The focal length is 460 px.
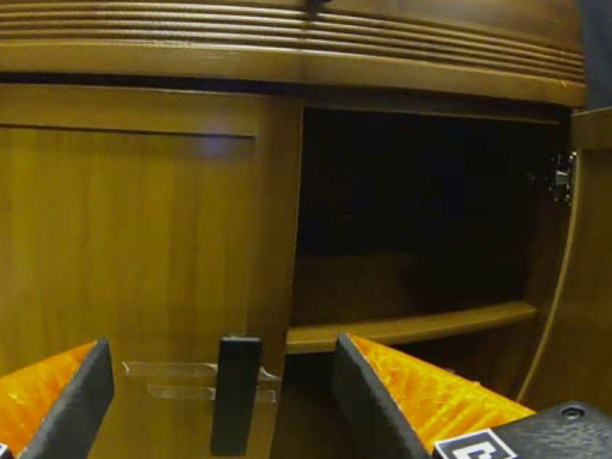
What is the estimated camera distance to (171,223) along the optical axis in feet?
0.92

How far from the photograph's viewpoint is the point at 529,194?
1.294ft

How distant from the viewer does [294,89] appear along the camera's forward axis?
279 millimetres

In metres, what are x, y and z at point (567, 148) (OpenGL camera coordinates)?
(0.230, 0.067, -0.339)

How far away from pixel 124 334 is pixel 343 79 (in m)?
0.25

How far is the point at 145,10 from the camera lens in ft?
0.77

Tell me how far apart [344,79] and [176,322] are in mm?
221

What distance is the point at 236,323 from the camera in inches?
12.46

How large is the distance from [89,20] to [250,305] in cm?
24.4

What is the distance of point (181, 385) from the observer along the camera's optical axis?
321 mm

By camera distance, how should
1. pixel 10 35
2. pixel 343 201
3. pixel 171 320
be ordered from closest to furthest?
pixel 10 35, pixel 171 320, pixel 343 201

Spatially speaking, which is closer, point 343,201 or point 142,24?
point 142,24

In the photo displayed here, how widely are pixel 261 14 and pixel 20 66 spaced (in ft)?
0.53

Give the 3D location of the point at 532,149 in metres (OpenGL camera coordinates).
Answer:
(0.220, 0.075, -0.388)

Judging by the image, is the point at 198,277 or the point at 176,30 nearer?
the point at 176,30

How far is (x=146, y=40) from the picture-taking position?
23.9 centimetres

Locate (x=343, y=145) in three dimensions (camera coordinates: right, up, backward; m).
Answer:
(0.053, 0.129, -0.605)

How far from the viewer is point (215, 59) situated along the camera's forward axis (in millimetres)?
251

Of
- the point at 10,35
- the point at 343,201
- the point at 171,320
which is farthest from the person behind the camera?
the point at 343,201

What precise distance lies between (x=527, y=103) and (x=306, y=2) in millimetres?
202

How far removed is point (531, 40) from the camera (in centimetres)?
31.4

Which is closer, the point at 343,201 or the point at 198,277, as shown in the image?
the point at 198,277

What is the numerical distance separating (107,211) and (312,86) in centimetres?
16.3
